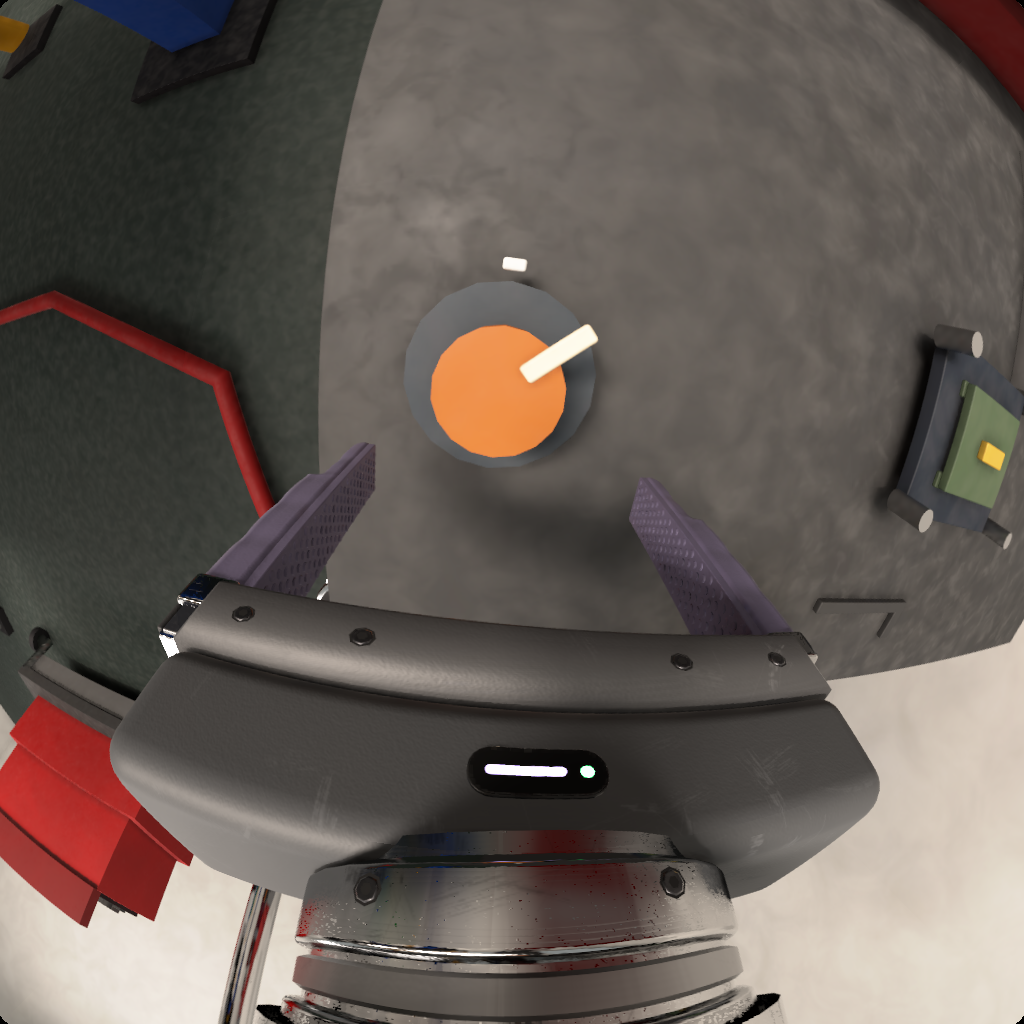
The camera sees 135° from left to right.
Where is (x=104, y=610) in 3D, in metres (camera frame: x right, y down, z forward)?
(-2.159, 0.522, 1.530)

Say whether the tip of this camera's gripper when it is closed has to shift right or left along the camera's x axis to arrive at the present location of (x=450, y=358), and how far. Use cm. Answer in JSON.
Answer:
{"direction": "left", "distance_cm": 2.7}

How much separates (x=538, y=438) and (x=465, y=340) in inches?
2.37

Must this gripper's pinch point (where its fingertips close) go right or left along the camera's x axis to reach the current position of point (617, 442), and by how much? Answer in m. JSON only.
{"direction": "right", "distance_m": 0.079}

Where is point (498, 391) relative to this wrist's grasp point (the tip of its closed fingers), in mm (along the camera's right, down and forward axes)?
(-4, -44, -5)

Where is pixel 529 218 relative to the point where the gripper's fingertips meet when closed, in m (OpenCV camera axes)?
(0.014, -0.176, 0.029)

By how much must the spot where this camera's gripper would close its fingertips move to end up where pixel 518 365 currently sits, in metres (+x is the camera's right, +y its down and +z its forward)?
(0.006, -0.055, -0.010)

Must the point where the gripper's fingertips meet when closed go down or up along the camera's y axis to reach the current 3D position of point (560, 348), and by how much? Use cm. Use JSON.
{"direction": "up", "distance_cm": 6.2}

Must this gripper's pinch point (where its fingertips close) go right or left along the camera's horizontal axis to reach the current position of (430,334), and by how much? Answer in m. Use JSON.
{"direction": "left", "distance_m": 0.047}

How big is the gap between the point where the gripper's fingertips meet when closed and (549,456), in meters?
0.108

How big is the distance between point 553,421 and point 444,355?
6.2 centimetres

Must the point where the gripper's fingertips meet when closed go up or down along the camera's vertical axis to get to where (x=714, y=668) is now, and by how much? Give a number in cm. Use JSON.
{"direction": "down", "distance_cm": 4.4}

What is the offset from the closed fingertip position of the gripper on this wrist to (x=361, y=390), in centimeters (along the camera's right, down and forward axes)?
(-10.4, -7.1, 7.7)

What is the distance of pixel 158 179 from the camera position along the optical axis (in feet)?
2.550

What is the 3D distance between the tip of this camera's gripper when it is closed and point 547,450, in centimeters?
7.9

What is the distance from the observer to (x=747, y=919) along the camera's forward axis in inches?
61.33

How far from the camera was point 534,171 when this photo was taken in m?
0.222

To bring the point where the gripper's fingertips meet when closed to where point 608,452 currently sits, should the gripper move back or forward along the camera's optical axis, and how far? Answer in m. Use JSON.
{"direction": "forward", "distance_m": 0.100}

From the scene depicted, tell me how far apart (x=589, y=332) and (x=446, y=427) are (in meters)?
0.083

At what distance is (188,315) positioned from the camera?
100.7 centimetres
